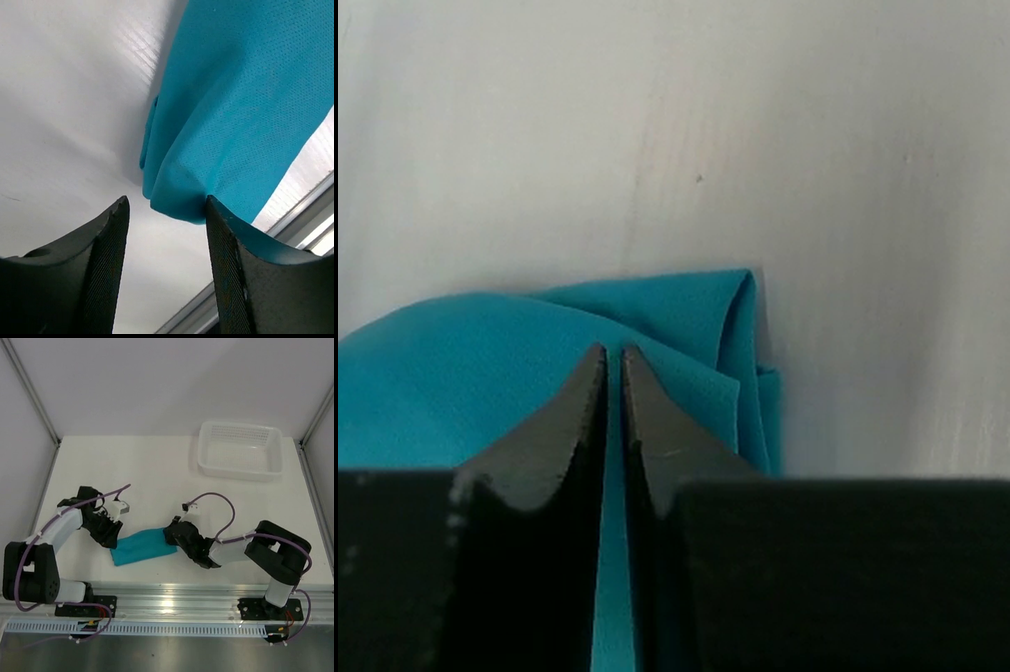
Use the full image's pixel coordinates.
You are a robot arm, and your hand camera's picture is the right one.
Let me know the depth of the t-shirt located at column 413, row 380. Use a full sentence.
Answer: Seen from the camera, the t-shirt located at column 413, row 380 lies at a depth of 0.196 m.
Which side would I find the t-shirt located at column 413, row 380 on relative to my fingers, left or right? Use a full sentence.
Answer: The side of the gripper that the t-shirt located at column 413, row 380 is on is the left.
